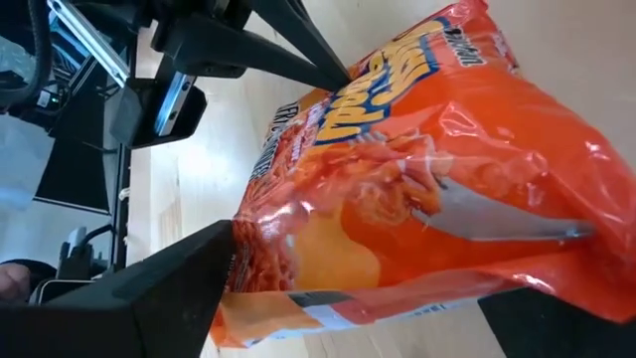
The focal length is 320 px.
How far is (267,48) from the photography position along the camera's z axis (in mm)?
155

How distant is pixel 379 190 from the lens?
0.083 metres

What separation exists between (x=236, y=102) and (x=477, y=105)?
0.686 ft

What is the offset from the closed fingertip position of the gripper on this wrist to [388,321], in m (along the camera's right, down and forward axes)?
(0.019, 0.041, 0.026)

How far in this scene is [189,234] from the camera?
249 mm

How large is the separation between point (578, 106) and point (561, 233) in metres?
0.075

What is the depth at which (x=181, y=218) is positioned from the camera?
26.1 centimetres

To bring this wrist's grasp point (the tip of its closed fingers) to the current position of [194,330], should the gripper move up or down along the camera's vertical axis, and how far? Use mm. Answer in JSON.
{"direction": "down", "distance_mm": 19}

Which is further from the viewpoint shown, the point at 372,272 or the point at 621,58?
the point at 621,58

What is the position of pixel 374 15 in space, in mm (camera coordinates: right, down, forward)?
(34, -96, 190)

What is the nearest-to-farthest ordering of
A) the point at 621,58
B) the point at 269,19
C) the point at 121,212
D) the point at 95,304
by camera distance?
the point at 95,304, the point at 621,58, the point at 269,19, the point at 121,212

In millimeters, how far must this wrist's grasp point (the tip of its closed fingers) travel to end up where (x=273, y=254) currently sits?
28

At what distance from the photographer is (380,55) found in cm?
14.3

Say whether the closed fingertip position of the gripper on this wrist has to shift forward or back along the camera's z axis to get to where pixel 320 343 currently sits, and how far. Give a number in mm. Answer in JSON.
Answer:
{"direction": "forward", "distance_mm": 42}

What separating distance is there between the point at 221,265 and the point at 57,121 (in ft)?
2.161

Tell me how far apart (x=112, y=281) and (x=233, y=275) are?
39mm

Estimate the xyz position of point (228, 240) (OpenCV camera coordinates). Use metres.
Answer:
(-0.027, 0.019, 0.099)

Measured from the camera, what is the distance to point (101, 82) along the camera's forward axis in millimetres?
539

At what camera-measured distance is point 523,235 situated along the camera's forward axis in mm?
68

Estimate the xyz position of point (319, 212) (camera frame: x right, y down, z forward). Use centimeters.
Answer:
(0.1, 0.9, 9.0)

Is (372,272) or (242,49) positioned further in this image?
(242,49)

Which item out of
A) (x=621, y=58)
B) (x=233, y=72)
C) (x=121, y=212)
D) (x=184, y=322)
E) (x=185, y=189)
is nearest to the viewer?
(x=184, y=322)

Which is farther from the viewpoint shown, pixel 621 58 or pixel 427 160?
pixel 621 58

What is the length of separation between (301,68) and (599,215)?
127 mm

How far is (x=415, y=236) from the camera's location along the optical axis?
0.078 m

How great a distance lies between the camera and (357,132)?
0.104 meters

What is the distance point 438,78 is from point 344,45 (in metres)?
0.112
